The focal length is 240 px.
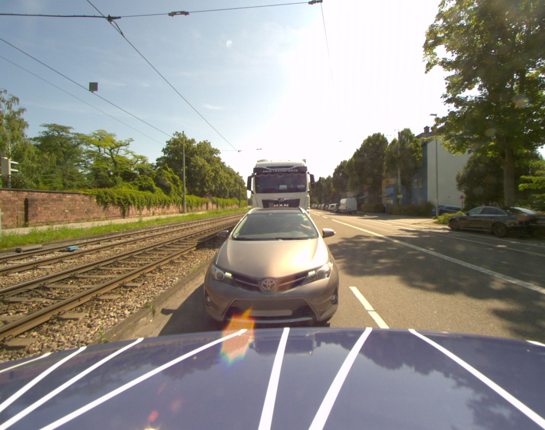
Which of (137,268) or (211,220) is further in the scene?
(211,220)

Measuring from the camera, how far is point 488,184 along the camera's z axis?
18.1m

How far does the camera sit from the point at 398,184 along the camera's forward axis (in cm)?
3403

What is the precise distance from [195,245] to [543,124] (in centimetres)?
1888

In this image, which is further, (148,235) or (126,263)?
(148,235)

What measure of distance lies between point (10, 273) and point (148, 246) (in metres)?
3.97

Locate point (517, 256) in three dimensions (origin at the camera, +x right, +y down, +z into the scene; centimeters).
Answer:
(753, 126, 708)

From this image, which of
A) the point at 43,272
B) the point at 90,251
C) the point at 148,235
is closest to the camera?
the point at 43,272

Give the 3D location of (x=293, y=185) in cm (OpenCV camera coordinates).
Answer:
(104, -143, 1166)

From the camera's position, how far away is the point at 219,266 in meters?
3.25

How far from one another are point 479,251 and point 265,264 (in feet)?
27.9

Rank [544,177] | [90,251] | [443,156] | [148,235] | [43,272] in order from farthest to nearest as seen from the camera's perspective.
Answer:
[443,156], [544,177], [148,235], [90,251], [43,272]

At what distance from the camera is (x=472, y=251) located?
25.1 feet

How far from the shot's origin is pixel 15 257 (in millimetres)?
8203

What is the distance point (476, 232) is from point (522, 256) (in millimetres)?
7138

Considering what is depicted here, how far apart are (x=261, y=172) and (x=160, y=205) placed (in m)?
22.4

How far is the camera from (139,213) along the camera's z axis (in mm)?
24662

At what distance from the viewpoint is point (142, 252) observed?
8197 millimetres

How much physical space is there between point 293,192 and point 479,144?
12582 mm

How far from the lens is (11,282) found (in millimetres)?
5760

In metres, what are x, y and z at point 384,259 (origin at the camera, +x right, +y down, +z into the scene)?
(3.20, 1.26, 6.79)

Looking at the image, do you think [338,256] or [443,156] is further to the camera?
[443,156]

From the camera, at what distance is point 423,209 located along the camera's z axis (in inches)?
1150
